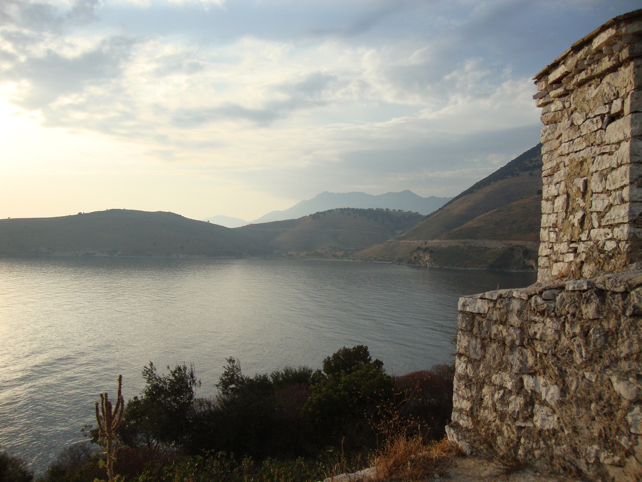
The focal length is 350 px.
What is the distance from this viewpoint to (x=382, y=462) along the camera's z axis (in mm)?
4293

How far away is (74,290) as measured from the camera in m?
51.2

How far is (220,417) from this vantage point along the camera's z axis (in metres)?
12.4

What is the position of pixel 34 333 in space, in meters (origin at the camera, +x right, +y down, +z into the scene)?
(-25.67, 8.24, 31.59)

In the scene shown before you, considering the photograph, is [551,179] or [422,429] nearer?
[551,179]

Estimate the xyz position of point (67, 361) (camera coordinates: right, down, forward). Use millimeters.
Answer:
(-18014, 8586, 25141)

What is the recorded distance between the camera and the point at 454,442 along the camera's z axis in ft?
14.8

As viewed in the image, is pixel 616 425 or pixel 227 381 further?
pixel 227 381

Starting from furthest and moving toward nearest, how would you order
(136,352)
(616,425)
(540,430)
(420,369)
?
(136,352), (420,369), (540,430), (616,425)

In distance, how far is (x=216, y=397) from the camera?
1537 cm

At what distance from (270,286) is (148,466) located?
2091 inches

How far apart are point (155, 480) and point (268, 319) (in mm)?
31819

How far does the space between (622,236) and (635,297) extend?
1.28m

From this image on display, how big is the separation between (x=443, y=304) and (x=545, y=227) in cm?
3995

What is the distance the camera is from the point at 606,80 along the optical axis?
424 centimetres

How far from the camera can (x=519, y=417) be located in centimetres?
386

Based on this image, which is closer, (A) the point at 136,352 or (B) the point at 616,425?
(B) the point at 616,425

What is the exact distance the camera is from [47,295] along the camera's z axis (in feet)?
156

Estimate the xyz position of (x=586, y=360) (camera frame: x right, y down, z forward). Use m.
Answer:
(2.48, 1.12, 3.31)

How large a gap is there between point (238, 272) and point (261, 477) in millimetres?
73504

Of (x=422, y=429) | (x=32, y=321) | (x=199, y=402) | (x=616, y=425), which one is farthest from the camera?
(x=32, y=321)

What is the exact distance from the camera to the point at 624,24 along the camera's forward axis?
12.8 ft

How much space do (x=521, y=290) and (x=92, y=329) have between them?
1518 inches
